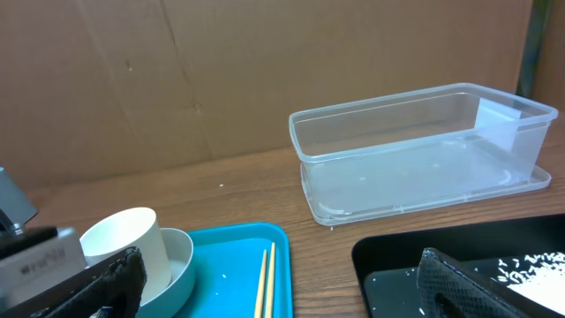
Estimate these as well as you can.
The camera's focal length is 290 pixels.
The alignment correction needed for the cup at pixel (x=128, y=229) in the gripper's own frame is 0.156 metres left and 0.116 metres down.
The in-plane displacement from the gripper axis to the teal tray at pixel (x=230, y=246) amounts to 0.065 metres left and 0.189 metres down.
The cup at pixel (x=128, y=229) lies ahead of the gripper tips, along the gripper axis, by 0.162 metres.
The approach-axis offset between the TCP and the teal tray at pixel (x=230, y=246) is 0.218 metres.
